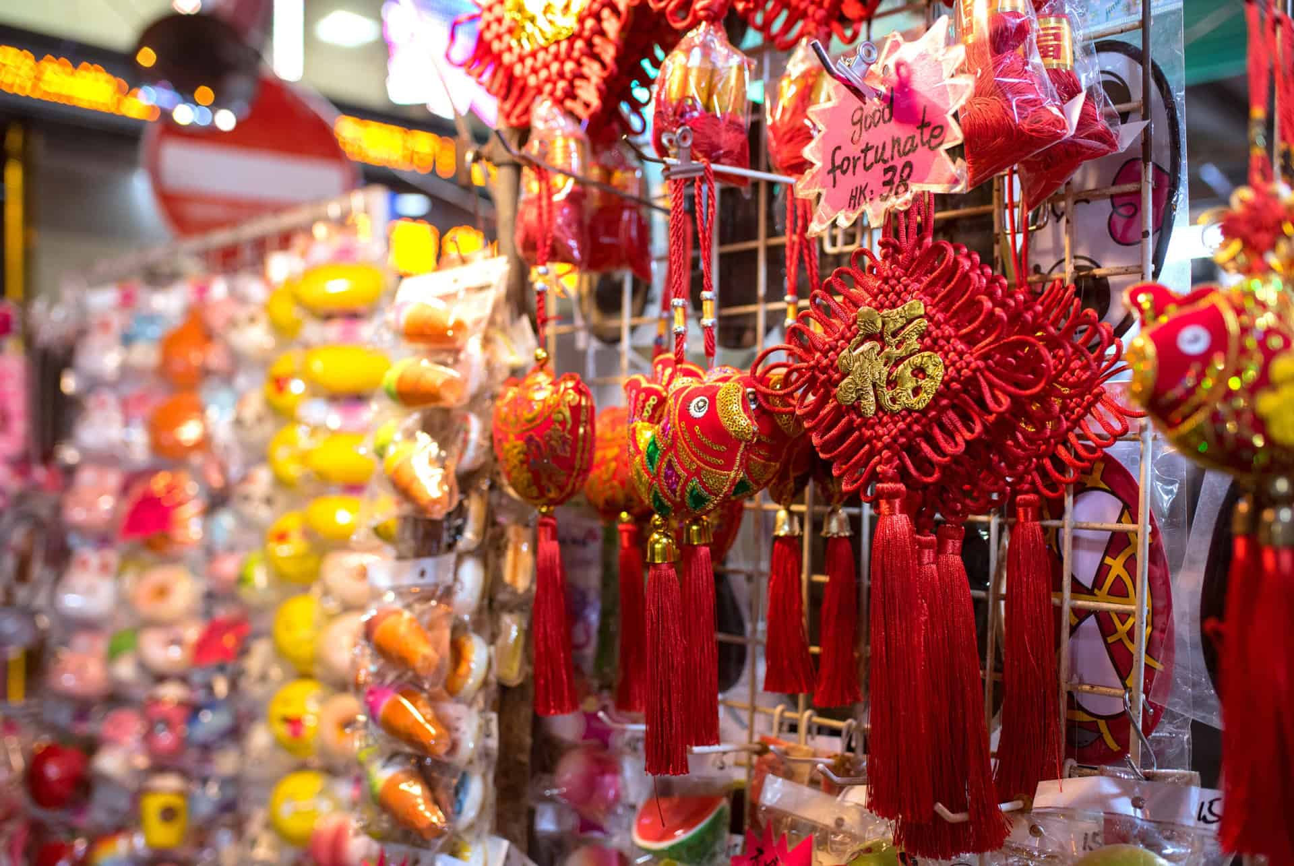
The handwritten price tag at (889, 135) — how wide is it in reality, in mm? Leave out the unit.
71
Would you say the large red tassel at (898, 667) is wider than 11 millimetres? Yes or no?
Yes.
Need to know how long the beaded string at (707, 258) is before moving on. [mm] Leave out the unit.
103
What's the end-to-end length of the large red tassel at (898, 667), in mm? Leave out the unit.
140
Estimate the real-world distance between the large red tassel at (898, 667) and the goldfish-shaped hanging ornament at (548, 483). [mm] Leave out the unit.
249
